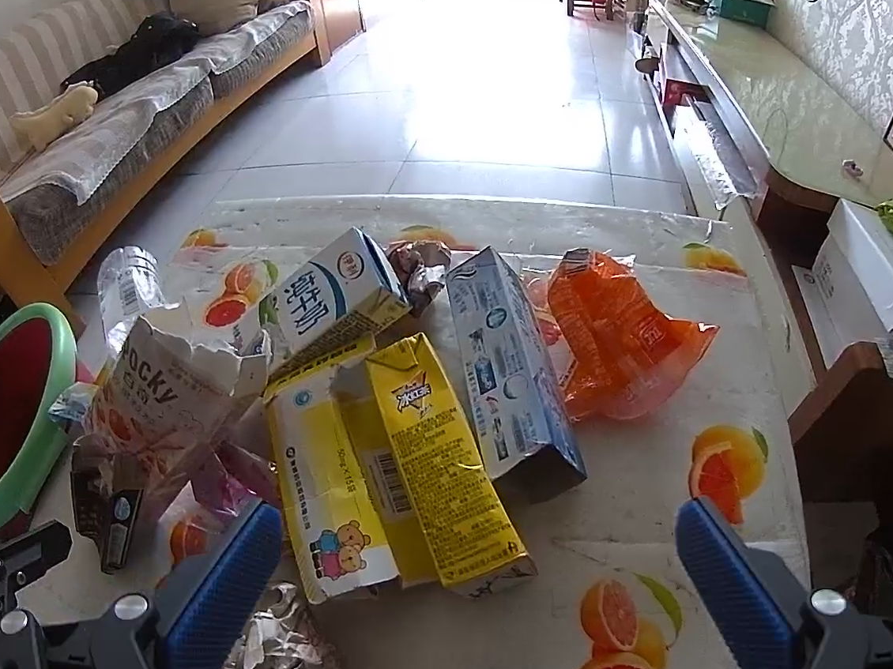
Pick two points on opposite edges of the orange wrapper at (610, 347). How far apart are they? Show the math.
Physical size ≈ 9.3 cm
Edge pixels: (548, 303), (673, 392)
Size in the image = √((673 - 548)² + (392 - 303)²) = 153 px
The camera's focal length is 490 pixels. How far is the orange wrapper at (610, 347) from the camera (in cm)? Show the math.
Depth = focal length × physical size / size in the image = 490 × 9.3 / 153 = 29.8 cm
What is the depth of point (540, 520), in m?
0.253
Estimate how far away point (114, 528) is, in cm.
21.4
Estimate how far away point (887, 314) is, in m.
0.417
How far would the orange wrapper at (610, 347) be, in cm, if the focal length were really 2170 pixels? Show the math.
Depth = focal length × physical size / size in the image = 2170 × 9.3 / 153 = 131.9 cm
